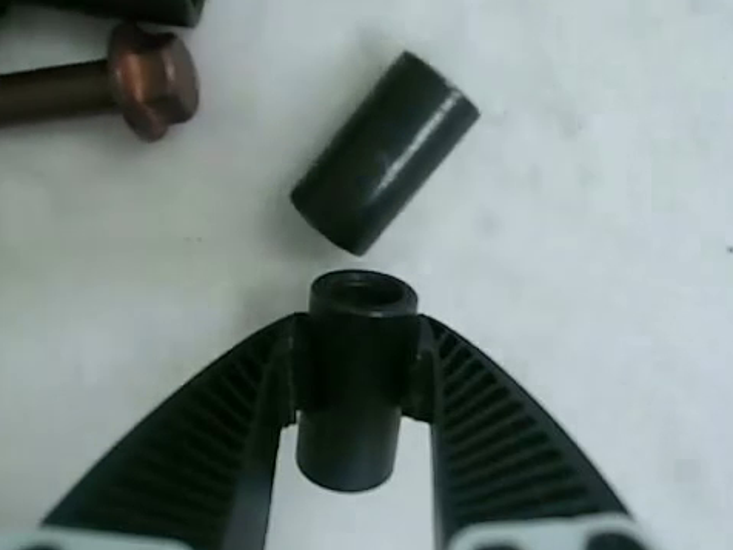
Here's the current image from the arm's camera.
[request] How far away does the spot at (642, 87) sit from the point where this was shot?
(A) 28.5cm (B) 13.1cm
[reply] B
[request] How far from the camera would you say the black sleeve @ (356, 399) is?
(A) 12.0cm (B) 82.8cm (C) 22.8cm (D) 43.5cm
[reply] A
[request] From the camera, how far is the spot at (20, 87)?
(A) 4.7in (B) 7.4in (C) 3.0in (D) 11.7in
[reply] A
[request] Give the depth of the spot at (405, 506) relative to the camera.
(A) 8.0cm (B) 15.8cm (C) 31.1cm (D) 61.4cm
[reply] B
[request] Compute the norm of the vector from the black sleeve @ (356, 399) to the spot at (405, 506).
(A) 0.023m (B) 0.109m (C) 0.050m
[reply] C
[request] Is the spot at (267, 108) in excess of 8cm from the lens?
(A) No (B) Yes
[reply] B
